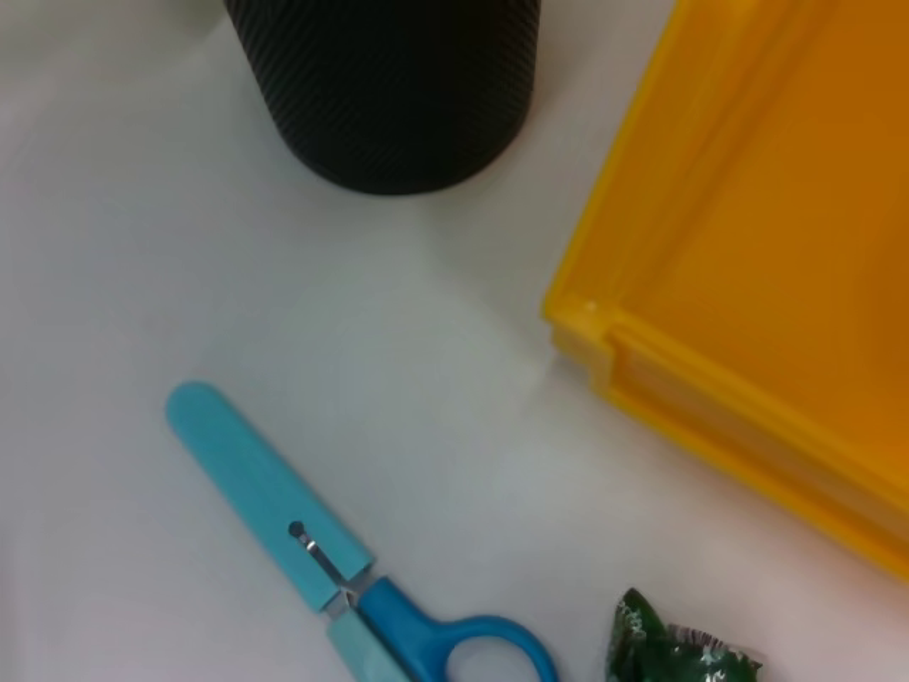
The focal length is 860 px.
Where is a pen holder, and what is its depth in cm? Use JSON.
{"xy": [385, 85], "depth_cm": 20.1}
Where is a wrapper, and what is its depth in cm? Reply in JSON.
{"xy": [668, 647], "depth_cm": 19.0}
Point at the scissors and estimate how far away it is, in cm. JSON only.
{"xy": [343, 570], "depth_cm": 20.7}
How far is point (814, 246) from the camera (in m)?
0.234
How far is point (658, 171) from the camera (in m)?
0.164
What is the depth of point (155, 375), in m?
0.229
